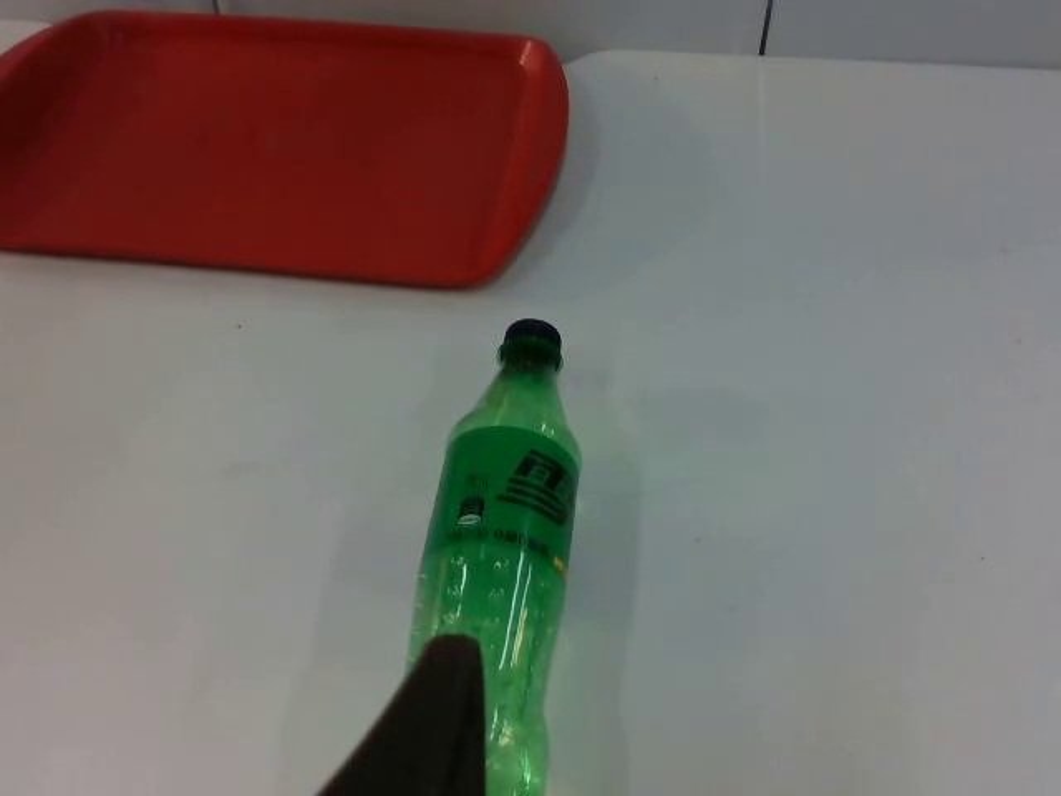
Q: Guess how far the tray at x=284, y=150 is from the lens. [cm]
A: Estimated at 65.2 centimetres.
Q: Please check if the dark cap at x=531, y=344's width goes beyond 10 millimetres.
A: Yes
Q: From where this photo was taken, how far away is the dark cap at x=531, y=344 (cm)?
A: Estimated at 48.3 centimetres.
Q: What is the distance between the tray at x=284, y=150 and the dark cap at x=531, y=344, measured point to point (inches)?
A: About 10.6 inches, straight-line.
